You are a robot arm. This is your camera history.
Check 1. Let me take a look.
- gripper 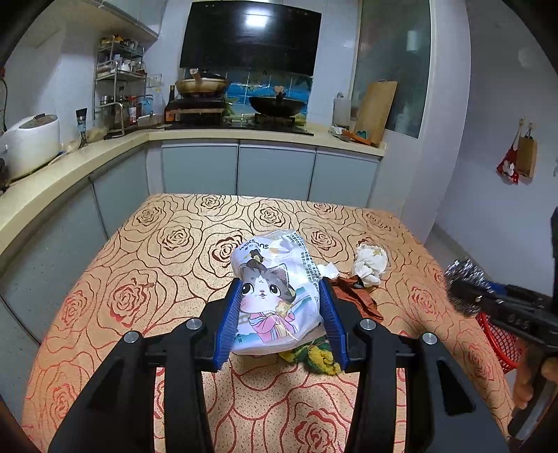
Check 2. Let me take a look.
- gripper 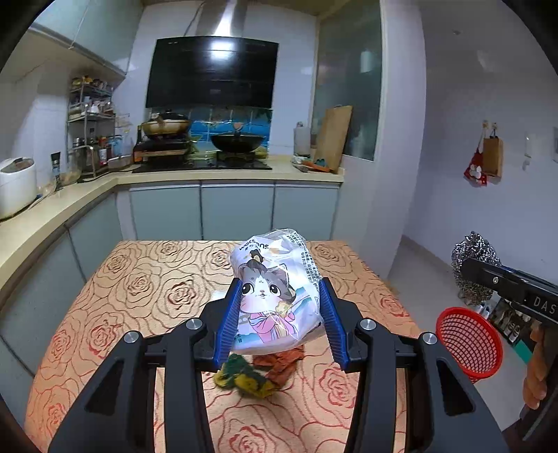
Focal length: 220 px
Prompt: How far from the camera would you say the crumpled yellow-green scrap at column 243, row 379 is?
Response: 198 mm

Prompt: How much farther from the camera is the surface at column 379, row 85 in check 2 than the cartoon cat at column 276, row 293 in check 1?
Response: 637 mm

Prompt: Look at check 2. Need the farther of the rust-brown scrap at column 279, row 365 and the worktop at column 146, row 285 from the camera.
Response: the worktop

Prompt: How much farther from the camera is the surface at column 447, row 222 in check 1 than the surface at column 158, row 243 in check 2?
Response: 1339 mm

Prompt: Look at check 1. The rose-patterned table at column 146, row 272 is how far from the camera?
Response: 266 mm

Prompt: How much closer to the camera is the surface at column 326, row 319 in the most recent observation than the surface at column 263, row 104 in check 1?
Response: 871 mm

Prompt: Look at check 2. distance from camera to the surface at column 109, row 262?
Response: 395 mm

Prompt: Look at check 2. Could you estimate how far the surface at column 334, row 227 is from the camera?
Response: 1251 mm

